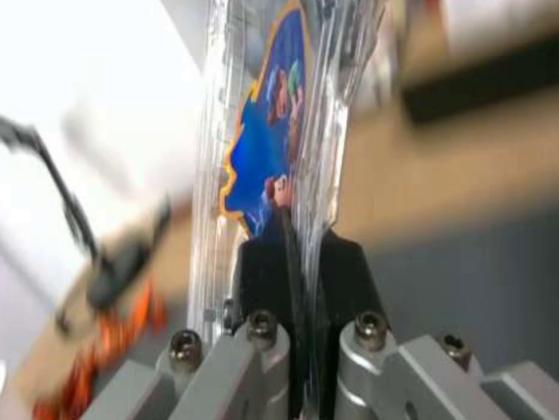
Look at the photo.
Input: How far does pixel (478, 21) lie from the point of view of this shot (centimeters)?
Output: Pixel (478, 21) sits about 42.7 cm away.
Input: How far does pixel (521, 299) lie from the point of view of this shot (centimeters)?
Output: Pixel (521, 299) sits about 31.4 cm away.
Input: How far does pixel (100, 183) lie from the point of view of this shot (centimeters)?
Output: Pixel (100, 183) sits about 84.4 cm away.
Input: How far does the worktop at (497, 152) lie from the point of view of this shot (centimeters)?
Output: The worktop at (497, 152) sits about 43.7 cm away.
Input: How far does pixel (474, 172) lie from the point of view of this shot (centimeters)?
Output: Pixel (474, 172) sits about 43.7 cm away.
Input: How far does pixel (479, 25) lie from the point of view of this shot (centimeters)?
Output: Pixel (479, 25) sits about 42.6 cm away.
